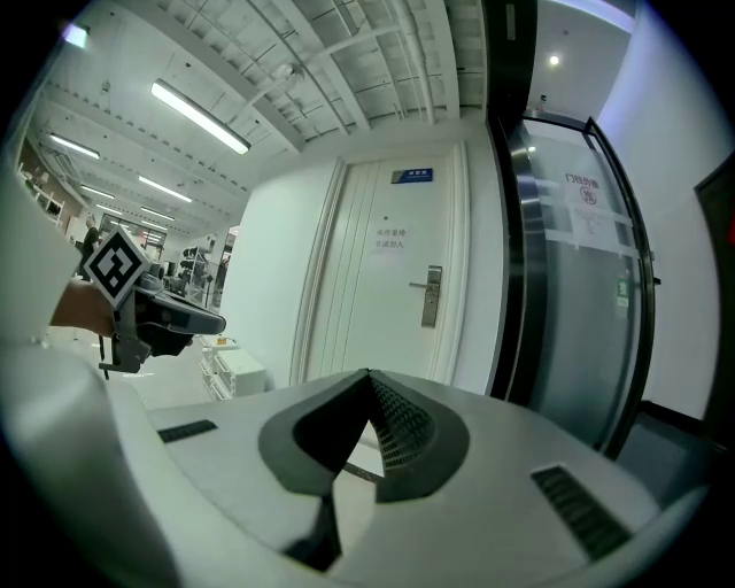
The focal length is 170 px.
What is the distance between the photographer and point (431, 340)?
34.93 inches

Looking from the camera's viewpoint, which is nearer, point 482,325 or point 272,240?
point 482,325

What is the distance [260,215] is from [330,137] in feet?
3.83

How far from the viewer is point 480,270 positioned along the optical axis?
82.8cm

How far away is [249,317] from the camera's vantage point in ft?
4.54

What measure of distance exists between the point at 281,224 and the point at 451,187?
1.42m

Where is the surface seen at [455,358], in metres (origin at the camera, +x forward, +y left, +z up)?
(0.788, -0.427, -0.349)

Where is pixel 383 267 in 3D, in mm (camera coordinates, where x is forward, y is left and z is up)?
(1064, -79, 138)

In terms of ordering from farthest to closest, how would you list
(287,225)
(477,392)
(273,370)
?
(287,225)
(273,370)
(477,392)

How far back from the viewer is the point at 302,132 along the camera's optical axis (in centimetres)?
160.5

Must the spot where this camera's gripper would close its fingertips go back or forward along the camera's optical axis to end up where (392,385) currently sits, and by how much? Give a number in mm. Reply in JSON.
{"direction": "back", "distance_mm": 18}

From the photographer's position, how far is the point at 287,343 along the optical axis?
1170 millimetres

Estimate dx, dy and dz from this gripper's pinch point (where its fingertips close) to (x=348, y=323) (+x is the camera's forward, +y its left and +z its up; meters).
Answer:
(0.968, 0.129, -0.161)

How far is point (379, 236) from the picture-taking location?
111.1cm

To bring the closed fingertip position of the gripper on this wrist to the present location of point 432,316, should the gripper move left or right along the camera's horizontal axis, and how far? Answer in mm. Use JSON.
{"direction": "right", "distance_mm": 342}

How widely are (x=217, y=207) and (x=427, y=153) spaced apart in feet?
15.04

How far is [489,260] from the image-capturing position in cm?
81.8

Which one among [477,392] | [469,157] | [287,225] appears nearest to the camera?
[477,392]

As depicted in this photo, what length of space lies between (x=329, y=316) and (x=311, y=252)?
49.1cm

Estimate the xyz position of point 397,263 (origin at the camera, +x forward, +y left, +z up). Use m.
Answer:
(1.033, -0.167, 0.155)

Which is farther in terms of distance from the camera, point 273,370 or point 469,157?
point 273,370

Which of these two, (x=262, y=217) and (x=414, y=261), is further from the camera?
(x=262, y=217)

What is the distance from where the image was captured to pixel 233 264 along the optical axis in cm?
165.7

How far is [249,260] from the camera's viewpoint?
153.7 centimetres

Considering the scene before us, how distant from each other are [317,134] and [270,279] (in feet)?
5.88

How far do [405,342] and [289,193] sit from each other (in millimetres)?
1697

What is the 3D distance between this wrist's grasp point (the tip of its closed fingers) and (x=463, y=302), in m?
0.86
